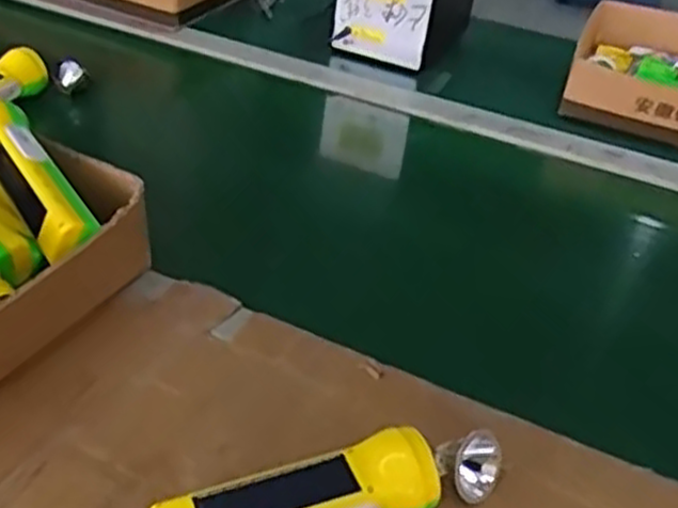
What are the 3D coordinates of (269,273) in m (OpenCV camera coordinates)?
(-0.102, 0.028, 1.179)

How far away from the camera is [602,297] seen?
109.3 cm

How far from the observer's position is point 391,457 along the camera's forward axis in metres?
0.484

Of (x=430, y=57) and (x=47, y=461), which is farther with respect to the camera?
(x=430, y=57)

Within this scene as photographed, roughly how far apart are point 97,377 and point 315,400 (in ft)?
0.502

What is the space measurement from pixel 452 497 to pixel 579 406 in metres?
0.676

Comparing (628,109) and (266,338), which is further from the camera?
(628,109)

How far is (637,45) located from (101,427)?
0.815m

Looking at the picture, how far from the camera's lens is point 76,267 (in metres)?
0.553

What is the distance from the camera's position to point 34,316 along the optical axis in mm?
539

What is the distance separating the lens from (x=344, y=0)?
100.4 cm

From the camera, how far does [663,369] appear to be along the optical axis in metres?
1.093

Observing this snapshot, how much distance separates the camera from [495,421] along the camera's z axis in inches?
22.70

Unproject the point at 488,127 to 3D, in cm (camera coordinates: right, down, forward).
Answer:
(16.8, -14.4, 94.4)

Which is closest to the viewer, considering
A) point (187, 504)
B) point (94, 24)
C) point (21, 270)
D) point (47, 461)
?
point (187, 504)

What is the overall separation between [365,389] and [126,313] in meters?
0.188

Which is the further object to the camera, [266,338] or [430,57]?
[430,57]

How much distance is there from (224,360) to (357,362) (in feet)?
0.312

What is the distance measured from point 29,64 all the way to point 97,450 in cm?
49.7

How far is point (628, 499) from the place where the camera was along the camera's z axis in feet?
1.750

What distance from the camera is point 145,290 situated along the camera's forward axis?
63.6 cm

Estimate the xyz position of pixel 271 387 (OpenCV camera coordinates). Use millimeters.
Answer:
(-47, 92, 563)

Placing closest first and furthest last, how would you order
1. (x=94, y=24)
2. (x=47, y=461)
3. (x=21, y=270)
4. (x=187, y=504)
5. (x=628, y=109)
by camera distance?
(x=187, y=504)
(x=47, y=461)
(x=21, y=270)
(x=628, y=109)
(x=94, y=24)
